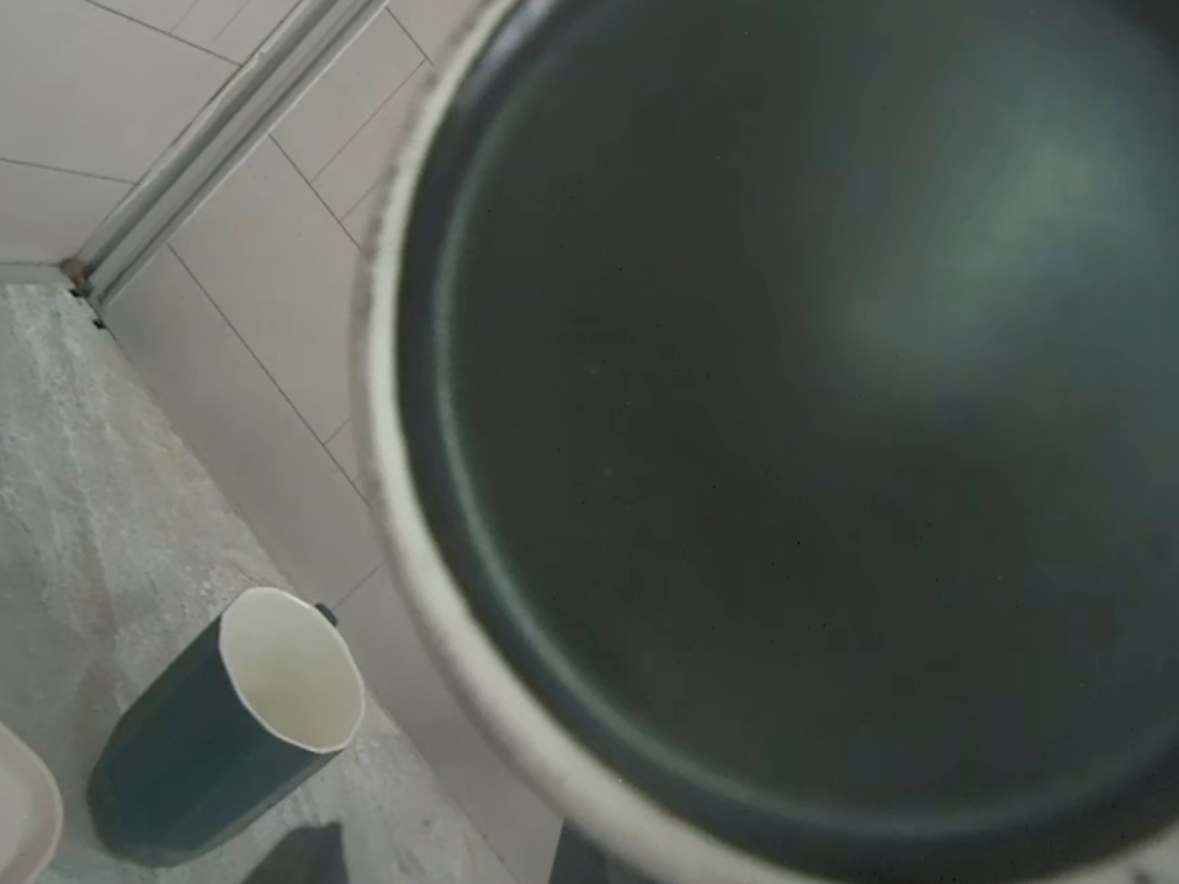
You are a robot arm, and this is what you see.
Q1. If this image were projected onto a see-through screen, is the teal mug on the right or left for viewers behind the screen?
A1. Right

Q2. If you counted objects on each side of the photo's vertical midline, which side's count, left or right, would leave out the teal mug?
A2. Right

